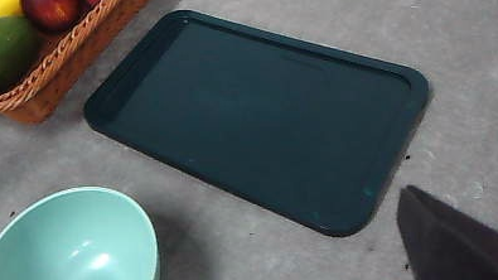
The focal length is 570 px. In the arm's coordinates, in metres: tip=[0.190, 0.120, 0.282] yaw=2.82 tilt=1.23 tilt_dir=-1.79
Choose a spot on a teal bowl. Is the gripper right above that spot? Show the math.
Teal bowl: at (68, 279)
Going straight down, the gripper lands: below the image
Error right in the image: about -0.151 m
Error up in the image: about 0.129 m
Image right, in the arm's axes = (cos(yaw), sin(yaw)) = (cos(2.82), sin(2.82)) = (-0.949, 0.316)
Image up, in the arm's axes = (-sin(yaw), cos(yaw)) = (-0.316, -0.949)
Move = error right * image right + error up * image up = -0.151 * (-0.949, 0.316) + 0.129 * (-0.316, -0.949) = (0.103, -0.170) m
New position = tip + move = (0.190, 0.120) + (0.103, -0.170) = (0.293, -0.050) m
Length of the move = sqrt(0.103^2 + (-0.170)^2) = 0.199 m
Lined up (within 0.02 m)? 0.199 >= 0.02, so no
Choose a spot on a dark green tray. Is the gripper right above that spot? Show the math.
Dark green tray: at (262, 114)
Going straight down, the gripper lands: below the image
Error right in the image: about -0.003 m
Error up in the image: about 0.259 m
Image right, in the arm's axes = (cos(yaw), sin(yaw)) = (cos(2.82), sin(2.82)) = (-0.949, 0.316)
Image up, in the arm's axes = (-sin(yaw), cos(yaw)) = (-0.316, -0.949)
Move = error right * image right + error up * image up = -0.003 * (-0.949, 0.316) + 0.259 * (-0.316, -0.949) = (-0.079, -0.247) m
New position = tip + move = (0.190, 0.120) + (-0.079, -0.247) = (0.111, -0.127) m
Length of the move = sqrt((-0.079)^2 + (-0.247)^2) = 0.259 m
Lined up (within 0.02 m)? 0.259 >= 0.02, so no
